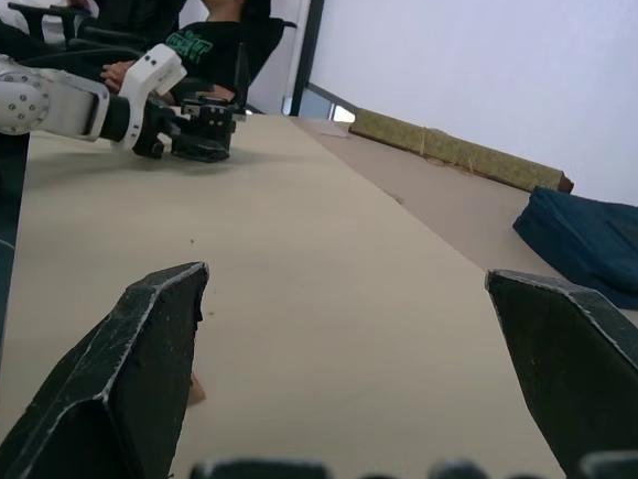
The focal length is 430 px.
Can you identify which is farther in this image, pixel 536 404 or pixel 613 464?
pixel 536 404

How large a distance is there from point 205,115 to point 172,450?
467 millimetres

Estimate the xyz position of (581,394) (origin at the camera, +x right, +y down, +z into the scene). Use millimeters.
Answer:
(43, 25, 70)

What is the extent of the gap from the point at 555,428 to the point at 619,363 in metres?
0.02

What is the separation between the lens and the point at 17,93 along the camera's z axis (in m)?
0.38

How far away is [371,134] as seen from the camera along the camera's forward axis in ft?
2.58

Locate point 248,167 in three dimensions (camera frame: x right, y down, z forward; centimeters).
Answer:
(-8.6, -8.8, 53.3)

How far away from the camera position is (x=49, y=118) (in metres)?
0.41

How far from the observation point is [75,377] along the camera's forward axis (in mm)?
61

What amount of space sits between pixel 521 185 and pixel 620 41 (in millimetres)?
355

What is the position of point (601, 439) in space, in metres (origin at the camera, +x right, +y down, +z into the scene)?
(0.043, 0.031, 0.066)

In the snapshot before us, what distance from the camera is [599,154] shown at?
806 millimetres

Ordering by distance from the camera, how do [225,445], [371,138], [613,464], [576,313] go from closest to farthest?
[613,464], [576,313], [225,445], [371,138]

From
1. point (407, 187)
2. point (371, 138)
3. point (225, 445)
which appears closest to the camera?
point (225, 445)

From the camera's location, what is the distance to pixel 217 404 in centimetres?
22.4

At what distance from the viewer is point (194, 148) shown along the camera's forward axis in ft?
1.65

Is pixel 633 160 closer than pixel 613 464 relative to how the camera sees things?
No

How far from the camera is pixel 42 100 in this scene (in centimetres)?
39.3

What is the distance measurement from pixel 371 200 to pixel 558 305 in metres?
0.45

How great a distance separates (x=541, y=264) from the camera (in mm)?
478

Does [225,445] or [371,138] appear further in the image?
[371,138]

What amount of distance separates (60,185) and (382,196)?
0.35m

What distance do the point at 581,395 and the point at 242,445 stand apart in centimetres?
17.3
